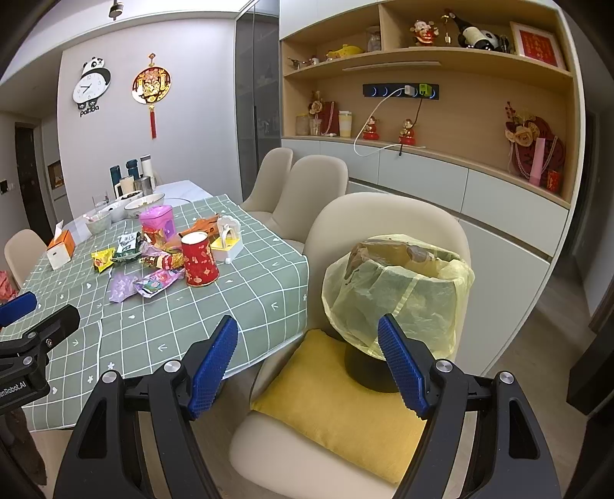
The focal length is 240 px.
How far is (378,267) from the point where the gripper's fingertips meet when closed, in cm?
23.1

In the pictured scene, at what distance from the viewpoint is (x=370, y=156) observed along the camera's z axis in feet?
3.301

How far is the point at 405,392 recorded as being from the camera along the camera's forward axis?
7.7cm

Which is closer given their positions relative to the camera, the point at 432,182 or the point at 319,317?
the point at 319,317

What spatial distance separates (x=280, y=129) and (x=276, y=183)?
43.6cm

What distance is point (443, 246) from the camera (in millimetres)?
447

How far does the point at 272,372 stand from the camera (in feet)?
1.779

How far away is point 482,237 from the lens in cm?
70.4

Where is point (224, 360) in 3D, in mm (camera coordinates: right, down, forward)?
(-40, 49, 101)

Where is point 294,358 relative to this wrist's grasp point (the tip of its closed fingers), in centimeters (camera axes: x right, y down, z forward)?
(-3.3, 19.8, 39.4)

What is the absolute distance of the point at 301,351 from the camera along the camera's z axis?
53.3 cm

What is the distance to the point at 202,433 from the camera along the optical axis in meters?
0.747

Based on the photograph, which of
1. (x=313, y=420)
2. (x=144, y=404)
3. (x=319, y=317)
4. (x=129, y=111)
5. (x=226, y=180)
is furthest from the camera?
(x=226, y=180)

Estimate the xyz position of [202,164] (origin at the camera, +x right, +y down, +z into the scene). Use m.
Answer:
(-1.025, -0.912, 2.022)

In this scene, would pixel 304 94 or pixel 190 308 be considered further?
pixel 304 94

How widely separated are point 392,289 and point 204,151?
7.442ft

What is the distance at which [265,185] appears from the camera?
1530 mm

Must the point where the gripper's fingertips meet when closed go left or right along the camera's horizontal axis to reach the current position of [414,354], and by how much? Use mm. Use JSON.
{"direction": "right", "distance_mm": 42}

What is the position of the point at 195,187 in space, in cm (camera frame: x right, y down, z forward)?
(-57.5, -36.2, 108.4)

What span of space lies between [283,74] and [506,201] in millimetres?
1500

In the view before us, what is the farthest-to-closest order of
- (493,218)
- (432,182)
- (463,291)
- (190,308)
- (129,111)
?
1. (129,111)
2. (432,182)
3. (493,218)
4. (190,308)
5. (463,291)

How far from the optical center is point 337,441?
0.380 m

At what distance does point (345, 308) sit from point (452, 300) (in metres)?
0.180

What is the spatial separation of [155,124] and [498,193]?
2.430m

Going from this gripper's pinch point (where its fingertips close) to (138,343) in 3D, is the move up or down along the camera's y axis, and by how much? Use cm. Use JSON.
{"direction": "down", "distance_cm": 9.5}

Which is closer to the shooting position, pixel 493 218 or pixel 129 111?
pixel 493 218

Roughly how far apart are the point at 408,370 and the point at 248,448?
54.7 centimetres
